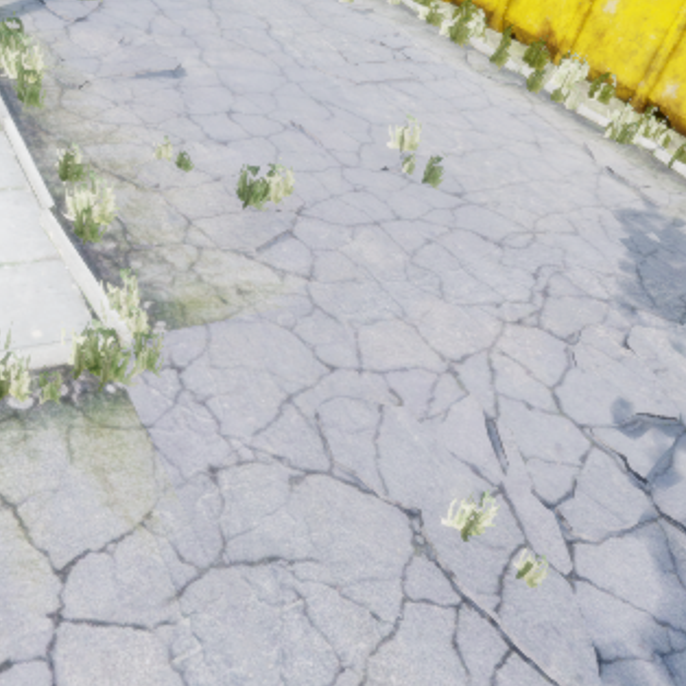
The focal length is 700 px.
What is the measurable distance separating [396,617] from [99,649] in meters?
1.51

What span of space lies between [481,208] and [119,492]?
5267mm

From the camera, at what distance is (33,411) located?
13.7 ft

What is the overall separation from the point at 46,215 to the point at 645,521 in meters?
4.85

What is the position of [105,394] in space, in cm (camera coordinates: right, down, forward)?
(-151, 30, 444)

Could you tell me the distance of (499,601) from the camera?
4172mm

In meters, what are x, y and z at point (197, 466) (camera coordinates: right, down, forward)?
(-0.88, 0.70, 4.27)

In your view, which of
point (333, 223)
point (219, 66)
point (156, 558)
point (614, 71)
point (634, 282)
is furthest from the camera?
point (614, 71)

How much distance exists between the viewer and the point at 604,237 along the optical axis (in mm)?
8098

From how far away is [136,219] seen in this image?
5.76 meters

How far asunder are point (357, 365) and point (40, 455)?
229 cm

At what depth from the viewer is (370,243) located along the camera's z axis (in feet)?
21.7

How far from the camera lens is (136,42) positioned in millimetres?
8645

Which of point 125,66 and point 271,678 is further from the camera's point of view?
point 125,66

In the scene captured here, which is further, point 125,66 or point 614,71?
point 614,71

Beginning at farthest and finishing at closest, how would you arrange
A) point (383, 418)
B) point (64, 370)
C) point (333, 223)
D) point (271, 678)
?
point (333, 223) > point (383, 418) > point (64, 370) > point (271, 678)

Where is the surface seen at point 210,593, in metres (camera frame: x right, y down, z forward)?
(-0.69, 1.23, 3.76)

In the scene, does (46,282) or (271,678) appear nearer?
(271,678)

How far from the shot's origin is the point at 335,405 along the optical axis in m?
4.80

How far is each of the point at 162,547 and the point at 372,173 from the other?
5032 mm

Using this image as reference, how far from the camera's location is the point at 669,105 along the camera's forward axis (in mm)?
11761

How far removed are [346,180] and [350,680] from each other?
16.5 ft

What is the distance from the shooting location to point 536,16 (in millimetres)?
13273
